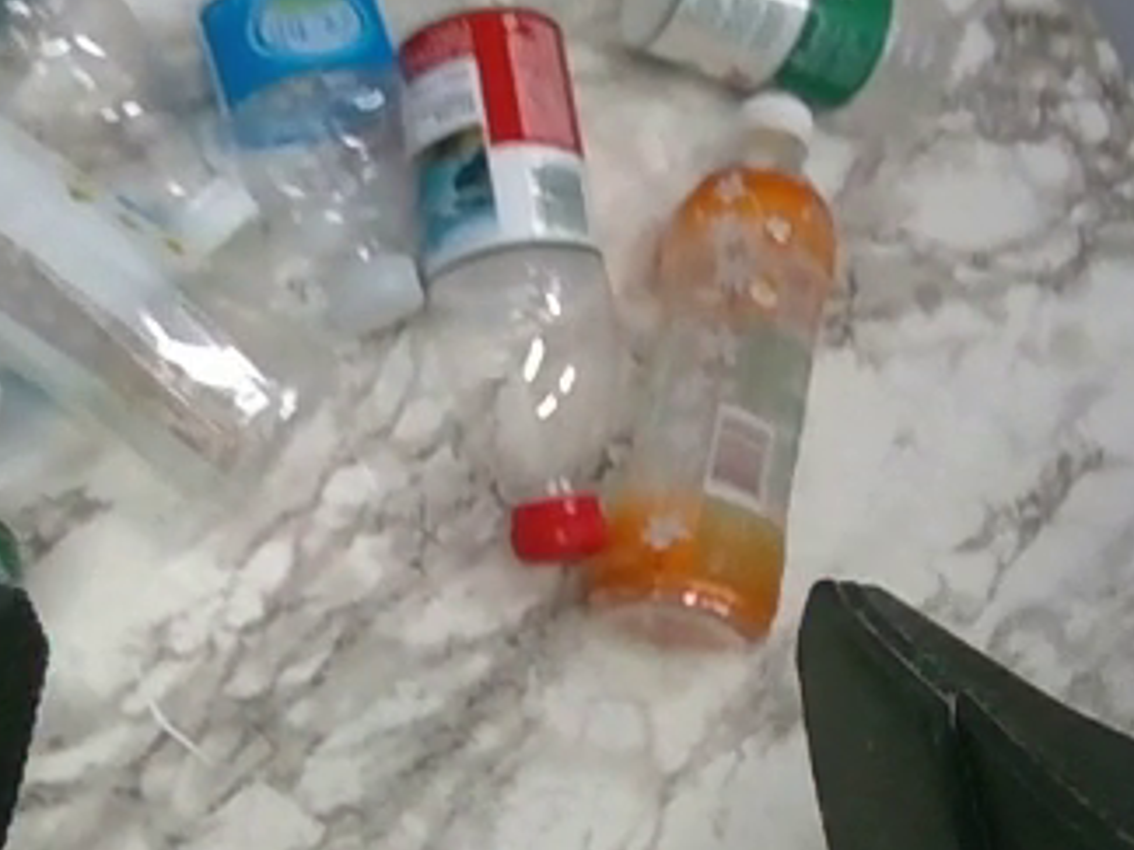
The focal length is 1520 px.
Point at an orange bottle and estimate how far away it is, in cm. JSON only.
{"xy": [687, 578], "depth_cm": 49.8}
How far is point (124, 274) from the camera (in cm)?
44.7
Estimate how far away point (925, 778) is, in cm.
11.1
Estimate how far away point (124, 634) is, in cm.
48.1
